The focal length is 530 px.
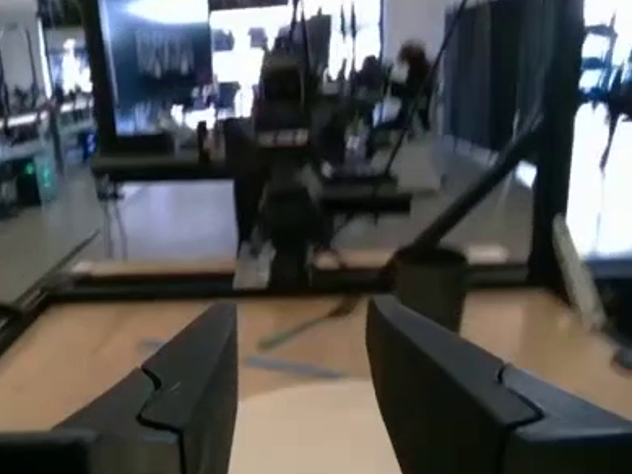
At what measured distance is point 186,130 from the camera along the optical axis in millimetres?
1180

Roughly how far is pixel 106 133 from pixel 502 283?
34.29 inches

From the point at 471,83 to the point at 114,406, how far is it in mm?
4250

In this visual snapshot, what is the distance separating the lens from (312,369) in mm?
585

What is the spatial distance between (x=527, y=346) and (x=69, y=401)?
505mm

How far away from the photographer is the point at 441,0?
14.140ft

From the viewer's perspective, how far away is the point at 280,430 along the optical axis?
1.576 feet

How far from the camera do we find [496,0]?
374.0cm

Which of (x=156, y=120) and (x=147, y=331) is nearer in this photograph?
(x=147, y=331)

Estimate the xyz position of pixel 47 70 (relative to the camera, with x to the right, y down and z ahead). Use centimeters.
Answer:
(-258.6, -161.1, 475.3)

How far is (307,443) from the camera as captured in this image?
46.5cm

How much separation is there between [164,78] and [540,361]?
3.595 ft

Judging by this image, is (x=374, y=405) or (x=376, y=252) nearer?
(x=374, y=405)

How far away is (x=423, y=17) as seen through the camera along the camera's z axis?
14.254ft

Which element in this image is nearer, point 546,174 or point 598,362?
point 598,362

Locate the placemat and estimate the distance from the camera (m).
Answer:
(314,447), 0.461 m

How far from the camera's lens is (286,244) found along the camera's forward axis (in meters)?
0.77

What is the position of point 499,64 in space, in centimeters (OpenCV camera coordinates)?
(127.0, -121.6, 383.7)
